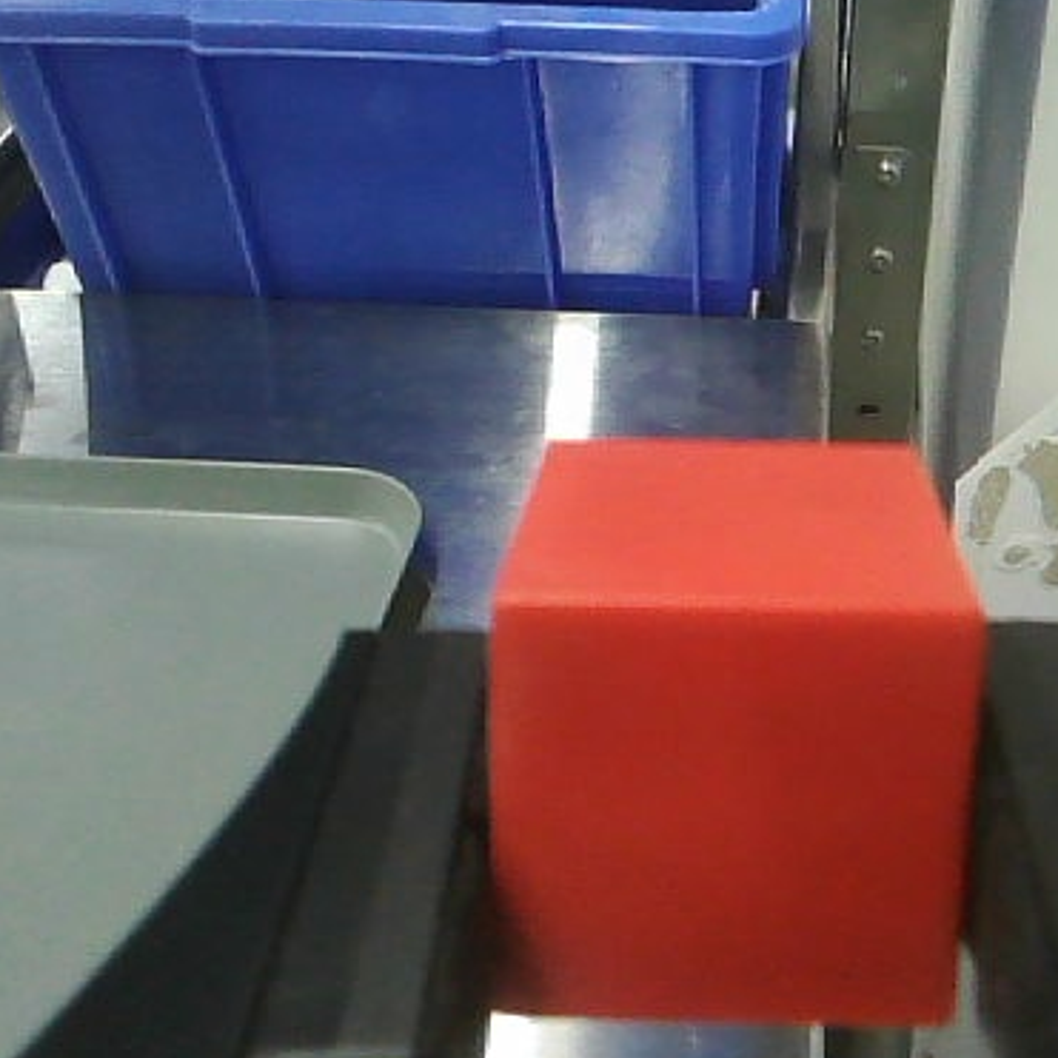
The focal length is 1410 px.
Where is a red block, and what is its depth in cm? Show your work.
Location: (740, 637)
Edge pixels: (491, 732), (973, 732)
Size in pixels = 973 - 491 = 482 px
Actual size: about 3.3 cm
Depth = focal length * actual size / size in pixels = 1410 * 3.3 / 482 = 9.7 cm
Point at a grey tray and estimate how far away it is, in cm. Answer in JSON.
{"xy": [69, 651], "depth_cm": 42.8}
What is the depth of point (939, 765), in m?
0.10
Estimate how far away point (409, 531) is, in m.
0.47
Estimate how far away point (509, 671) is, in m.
0.09
